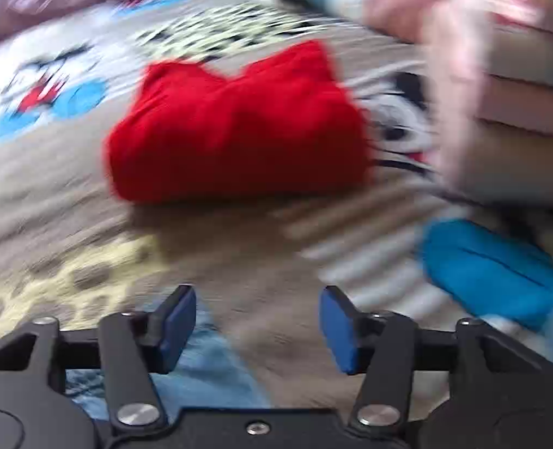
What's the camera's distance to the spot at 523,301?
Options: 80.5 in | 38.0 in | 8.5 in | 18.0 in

8.5 in

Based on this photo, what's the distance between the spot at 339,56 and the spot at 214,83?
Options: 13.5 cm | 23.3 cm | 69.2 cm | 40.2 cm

23.3 cm

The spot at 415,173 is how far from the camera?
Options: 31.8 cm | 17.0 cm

31.8 cm

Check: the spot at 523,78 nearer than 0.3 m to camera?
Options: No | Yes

Yes

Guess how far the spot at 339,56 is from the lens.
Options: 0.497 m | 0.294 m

0.497 m

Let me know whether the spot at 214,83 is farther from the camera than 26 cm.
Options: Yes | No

Yes

